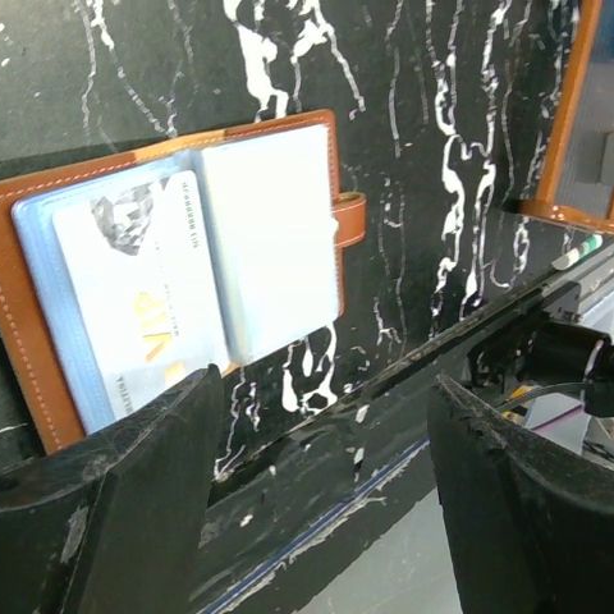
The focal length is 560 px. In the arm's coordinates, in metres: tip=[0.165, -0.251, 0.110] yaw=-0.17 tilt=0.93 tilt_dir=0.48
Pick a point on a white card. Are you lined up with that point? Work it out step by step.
White card: at (143, 307)
Going straight down, the gripper lands at: (159, 305)
Offset right in the picture ≈ -0.006 m
Offset up in the picture ≈ 0.001 m
Picture right, in the arm's axes = (cos(yaw), sin(yaw)) = (cos(-0.17), sin(-0.17)) = (0.986, -0.169)
Picture up, in the arm's axes = (-sin(yaw), cos(yaw)) = (0.169, 0.986)
Move = offset right * picture right + offset up * picture up = -0.006 * (0.986, -0.169) + 0.001 * (0.169, 0.986) = (-0.006, 0.002) m
New position = tip + move = (0.165, -0.251) + (-0.006, 0.002) = (0.159, -0.249) m
Distance to move = sqrt((-0.006)^2 + 0.002^2) = 0.006 m
Lined up (within 0.02 m)? 0.006 < 0.02, so yes
